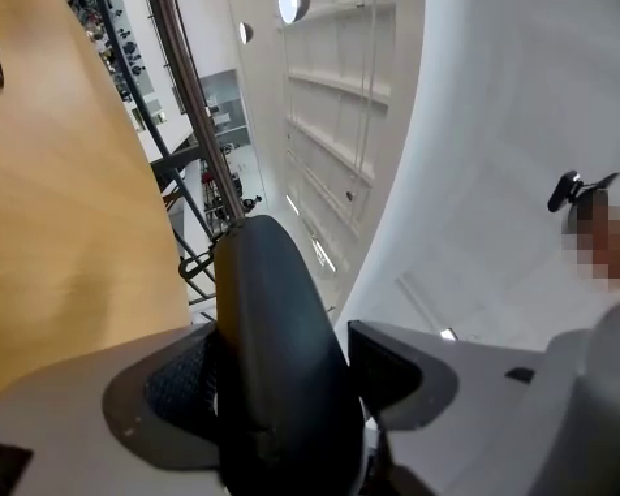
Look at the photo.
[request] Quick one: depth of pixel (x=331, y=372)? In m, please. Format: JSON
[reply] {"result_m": 0.086}
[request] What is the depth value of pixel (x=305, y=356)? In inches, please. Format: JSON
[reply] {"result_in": 3.3}
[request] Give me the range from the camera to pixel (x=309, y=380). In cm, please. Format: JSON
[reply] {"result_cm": 8.0}
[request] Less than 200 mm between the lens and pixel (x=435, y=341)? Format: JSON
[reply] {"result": true}
